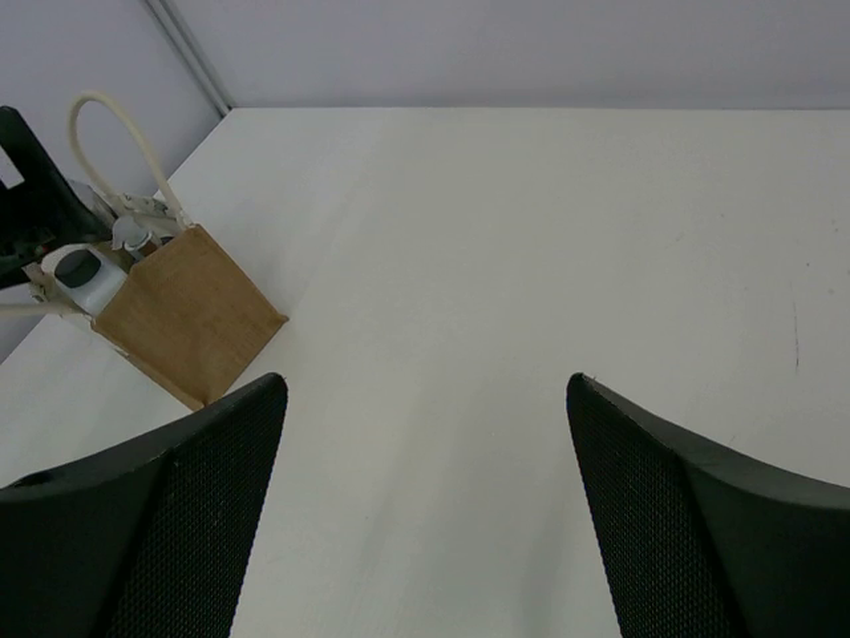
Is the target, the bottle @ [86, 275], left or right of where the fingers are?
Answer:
Left.
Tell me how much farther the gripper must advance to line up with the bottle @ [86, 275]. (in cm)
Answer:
22.9cm.
